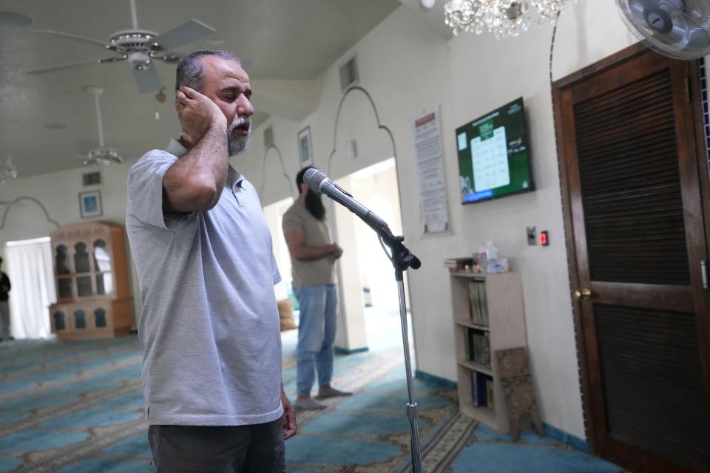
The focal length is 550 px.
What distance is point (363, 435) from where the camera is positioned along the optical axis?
324cm

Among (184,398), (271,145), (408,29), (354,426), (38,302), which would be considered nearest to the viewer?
(184,398)

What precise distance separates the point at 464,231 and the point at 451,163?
485 mm

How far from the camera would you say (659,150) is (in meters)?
2.16

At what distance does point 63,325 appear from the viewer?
984 cm

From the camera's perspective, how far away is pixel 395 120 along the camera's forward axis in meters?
4.53

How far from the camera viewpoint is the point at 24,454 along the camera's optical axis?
11.6 feet

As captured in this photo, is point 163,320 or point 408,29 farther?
point 408,29

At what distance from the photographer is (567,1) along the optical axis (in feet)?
8.39

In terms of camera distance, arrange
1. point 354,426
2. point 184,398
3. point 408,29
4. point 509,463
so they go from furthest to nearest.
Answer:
1. point 408,29
2. point 354,426
3. point 509,463
4. point 184,398

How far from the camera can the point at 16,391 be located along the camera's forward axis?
560cm

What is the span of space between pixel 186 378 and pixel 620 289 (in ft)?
6.67

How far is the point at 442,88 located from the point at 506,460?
2434mm

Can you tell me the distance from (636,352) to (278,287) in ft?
24.2

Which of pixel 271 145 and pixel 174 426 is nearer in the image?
pixel 174 426

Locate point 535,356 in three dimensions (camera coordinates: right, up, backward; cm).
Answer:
(102, -68, -312)

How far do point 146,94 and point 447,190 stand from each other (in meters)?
3.83

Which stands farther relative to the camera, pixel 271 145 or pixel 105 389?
pixel 271 145

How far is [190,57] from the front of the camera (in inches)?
46.6

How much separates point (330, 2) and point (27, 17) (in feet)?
6.97

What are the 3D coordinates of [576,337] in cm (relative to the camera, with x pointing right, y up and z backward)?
(110, -50, -274)

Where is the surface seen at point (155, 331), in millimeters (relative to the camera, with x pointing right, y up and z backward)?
(-393, -188, -1091)

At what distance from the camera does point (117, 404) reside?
4637mm
